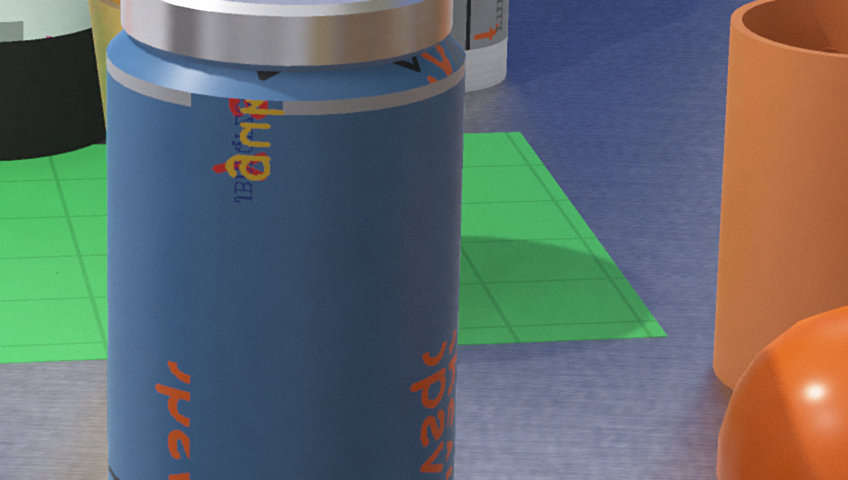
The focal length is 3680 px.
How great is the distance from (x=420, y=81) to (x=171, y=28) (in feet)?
0.183

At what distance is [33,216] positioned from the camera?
113.8 cm

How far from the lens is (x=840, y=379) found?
828 mm

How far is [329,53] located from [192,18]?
3.1cm

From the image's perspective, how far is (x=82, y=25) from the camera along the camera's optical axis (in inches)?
47.04

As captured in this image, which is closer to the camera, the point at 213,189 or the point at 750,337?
the point at 213,189

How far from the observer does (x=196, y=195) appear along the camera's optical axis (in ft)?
2.641

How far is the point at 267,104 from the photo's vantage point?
0.794 metres

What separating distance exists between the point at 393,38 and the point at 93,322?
0.268 m

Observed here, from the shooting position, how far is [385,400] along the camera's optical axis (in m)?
0.824

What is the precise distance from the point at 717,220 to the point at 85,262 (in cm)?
20.0

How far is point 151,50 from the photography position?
81.1 centimetres

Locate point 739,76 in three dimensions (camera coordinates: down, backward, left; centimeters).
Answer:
(-4.4, -98.4, -8.4)

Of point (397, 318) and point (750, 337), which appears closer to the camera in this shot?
point (397, 318)

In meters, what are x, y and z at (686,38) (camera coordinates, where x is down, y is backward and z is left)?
(-0.074, -1.360, -0.097)

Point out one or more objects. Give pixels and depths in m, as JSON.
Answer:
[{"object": "mug", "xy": [782, 176], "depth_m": 0.976}]

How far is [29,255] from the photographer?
1102mm
